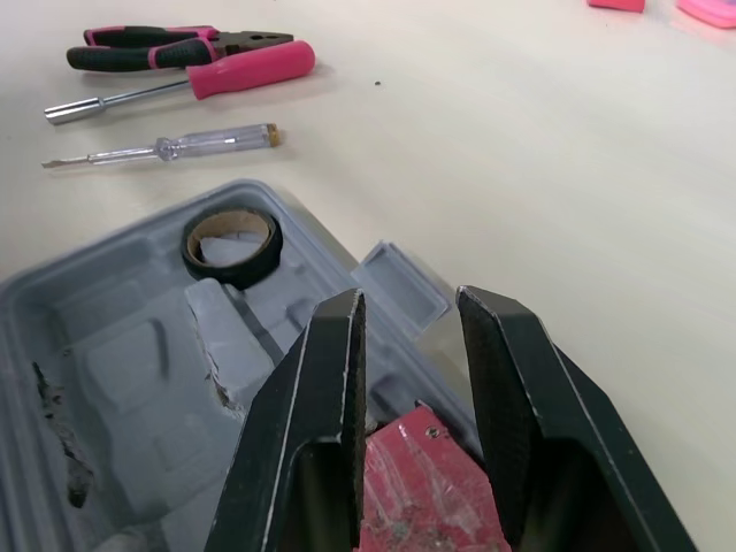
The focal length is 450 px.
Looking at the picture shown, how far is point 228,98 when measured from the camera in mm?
300

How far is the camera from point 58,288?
0.187m

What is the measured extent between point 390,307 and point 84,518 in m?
0.118

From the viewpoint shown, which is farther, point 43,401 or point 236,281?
point 236,281

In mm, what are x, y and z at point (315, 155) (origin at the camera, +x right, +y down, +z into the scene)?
(-31, -70, 261)

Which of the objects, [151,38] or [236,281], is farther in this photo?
[151,38]

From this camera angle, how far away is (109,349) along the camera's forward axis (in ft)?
0.570

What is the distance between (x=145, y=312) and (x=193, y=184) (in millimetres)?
88

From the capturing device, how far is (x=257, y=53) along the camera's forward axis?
0.304 m

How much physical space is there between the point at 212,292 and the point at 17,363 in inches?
2.77

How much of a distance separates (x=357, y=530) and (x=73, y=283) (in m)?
0.175

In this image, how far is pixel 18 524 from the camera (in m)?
0.129

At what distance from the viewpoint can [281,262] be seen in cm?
20.1

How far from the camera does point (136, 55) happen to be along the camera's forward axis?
309mm

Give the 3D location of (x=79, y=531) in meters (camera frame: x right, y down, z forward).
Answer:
(-0.083, 0.073, 0.128)

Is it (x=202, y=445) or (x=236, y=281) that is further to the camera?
(x=236, y=281)

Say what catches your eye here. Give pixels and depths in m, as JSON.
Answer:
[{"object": "tape measure", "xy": [419, 484], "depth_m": 0.137}]

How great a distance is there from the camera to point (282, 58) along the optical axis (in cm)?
30.6
